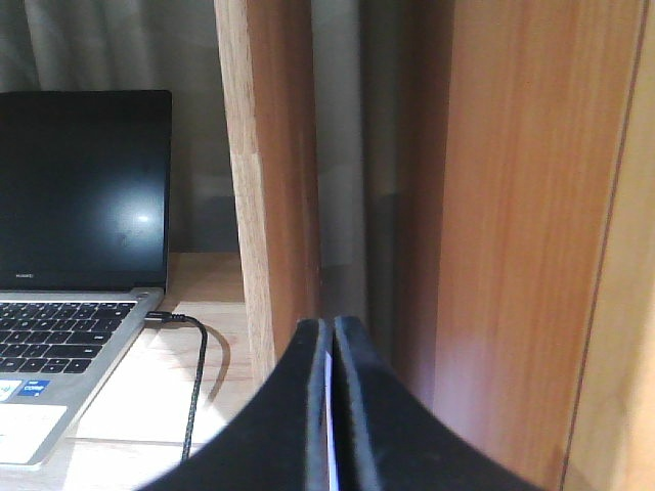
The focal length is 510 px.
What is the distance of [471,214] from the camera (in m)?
0.375

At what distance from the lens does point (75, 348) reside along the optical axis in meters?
0.435

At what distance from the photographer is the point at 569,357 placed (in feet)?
0.838

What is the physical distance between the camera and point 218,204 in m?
0.682

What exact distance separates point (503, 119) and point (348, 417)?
27.8cm

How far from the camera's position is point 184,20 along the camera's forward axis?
619 millimetres

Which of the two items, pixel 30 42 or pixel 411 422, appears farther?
pixel 30 42

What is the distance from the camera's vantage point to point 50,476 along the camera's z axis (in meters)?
0.343

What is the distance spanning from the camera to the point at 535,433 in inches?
11.54

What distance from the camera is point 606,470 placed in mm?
237

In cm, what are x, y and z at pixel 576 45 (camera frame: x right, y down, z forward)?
(11.6, -8.5, 23.9)

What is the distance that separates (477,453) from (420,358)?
1.687ft

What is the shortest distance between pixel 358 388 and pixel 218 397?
0.335m

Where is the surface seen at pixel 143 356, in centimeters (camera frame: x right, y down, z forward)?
(-16.2, 11.3, 44.6)

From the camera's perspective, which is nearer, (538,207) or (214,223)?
(538,207)

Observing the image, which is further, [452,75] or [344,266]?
[344,266]

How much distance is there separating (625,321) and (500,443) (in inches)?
6.59
